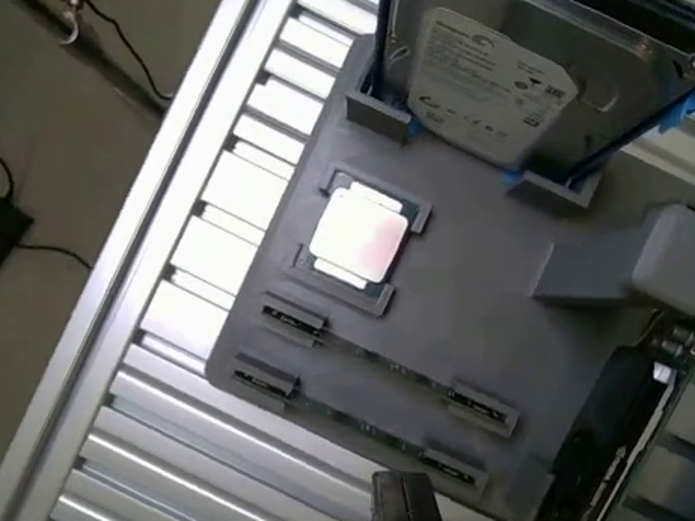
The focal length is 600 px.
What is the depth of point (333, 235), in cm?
30.5
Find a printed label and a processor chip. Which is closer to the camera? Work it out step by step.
Printed label: pixel (483, 92), depth ≈ 23.7 cm
Processor chip: pixel (362, 228), depth ≈ 30.5 cm
Comparison: 23.7 < 30.5
Answer: printed label
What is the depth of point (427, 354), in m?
0.319
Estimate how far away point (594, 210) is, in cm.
31.5
